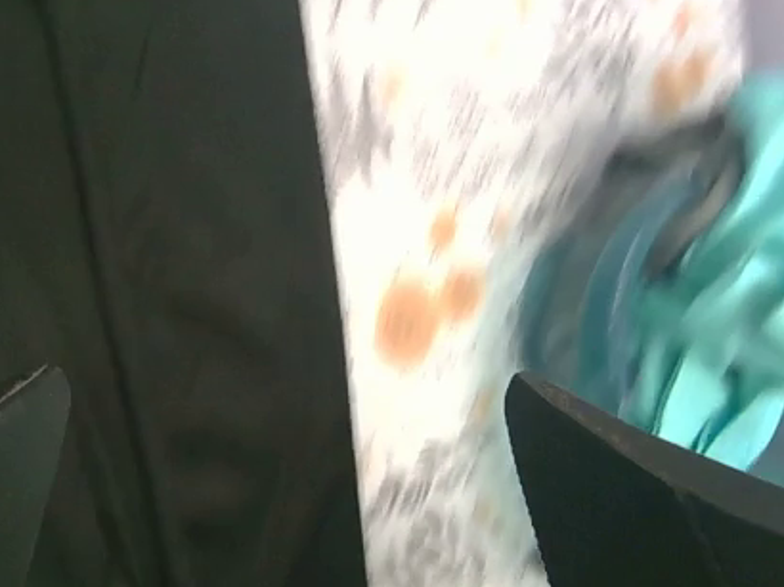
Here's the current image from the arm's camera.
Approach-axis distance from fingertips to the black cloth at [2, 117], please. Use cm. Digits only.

13.5

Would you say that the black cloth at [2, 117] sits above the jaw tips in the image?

Yes

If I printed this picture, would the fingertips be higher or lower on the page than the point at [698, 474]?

Higher

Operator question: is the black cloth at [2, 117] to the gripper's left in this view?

Yes

